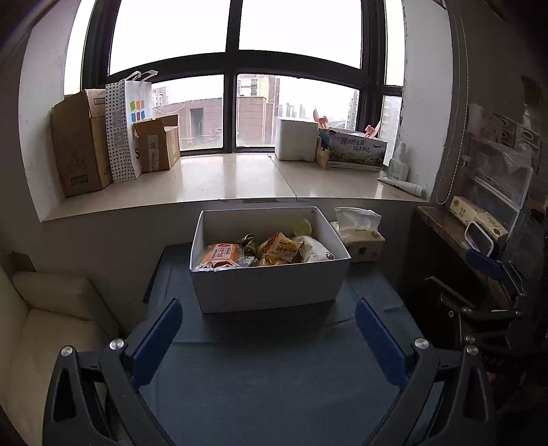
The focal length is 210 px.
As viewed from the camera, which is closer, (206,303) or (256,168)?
(206,303)

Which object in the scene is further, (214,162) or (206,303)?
(214,162)

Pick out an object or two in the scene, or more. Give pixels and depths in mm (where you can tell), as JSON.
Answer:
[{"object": "window sill", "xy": [233, 178]}, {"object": "orange flying-cake packet", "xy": [221, 254], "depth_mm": 380}, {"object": "blue-covered table", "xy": [267, 377], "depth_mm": 292}, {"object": "cream sofa", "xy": [45, 325]}, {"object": "white box", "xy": [267, 288], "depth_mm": 372}]

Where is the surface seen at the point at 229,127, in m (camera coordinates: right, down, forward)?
(-0.197, -0.528, 0.899)

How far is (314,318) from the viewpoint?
0.40m

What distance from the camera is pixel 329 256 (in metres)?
0.40

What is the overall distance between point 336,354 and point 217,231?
391 mm

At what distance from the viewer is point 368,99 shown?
0.86 meters

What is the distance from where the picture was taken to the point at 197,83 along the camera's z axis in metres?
0.76

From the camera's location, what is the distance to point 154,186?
593 mm

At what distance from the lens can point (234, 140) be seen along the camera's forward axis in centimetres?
94.8

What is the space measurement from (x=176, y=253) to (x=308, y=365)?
1.414ft

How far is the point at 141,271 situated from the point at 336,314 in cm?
59.7

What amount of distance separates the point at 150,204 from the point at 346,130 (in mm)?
989

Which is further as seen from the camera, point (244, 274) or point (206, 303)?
point (206, 303)

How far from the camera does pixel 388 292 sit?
1.484 feet

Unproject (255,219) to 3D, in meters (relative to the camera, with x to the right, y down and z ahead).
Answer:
(-0.036, -0.045, 0.519)

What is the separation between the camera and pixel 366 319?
0.317 ft
